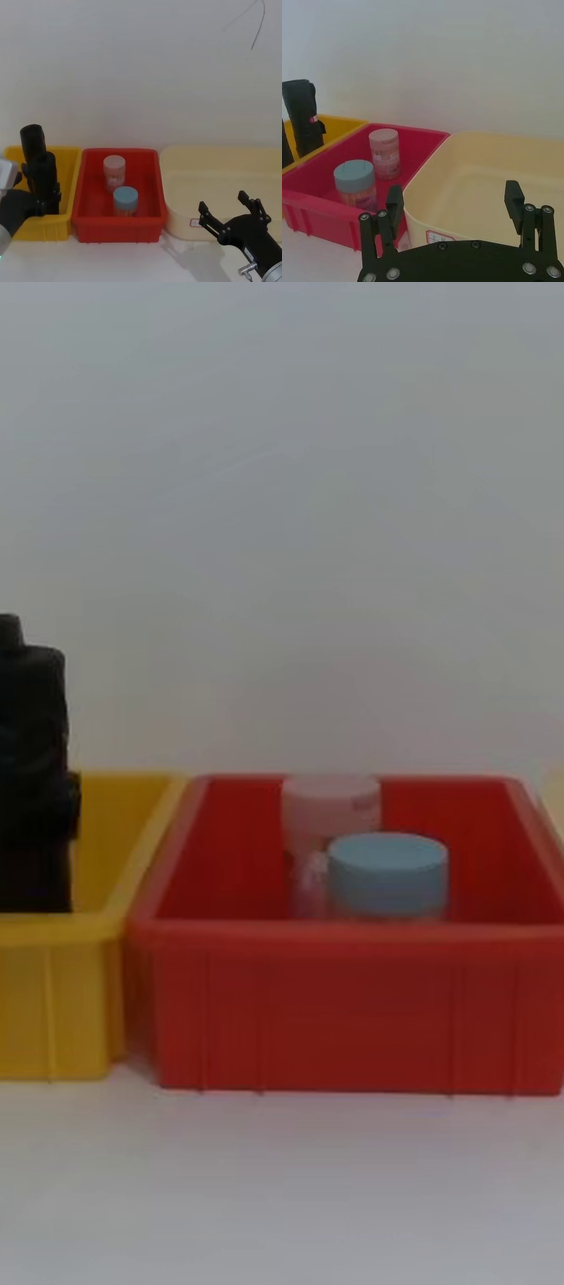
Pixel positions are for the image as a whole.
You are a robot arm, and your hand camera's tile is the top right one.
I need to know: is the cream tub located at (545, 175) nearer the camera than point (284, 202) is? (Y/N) N.
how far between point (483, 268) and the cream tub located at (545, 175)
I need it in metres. Looks like 0.361 m.
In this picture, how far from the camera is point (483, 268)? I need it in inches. Somewhere near 4.0 in.
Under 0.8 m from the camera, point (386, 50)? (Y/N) Y.
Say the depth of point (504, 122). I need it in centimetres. Around 47.0 cm.
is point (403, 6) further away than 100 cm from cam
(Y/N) N.
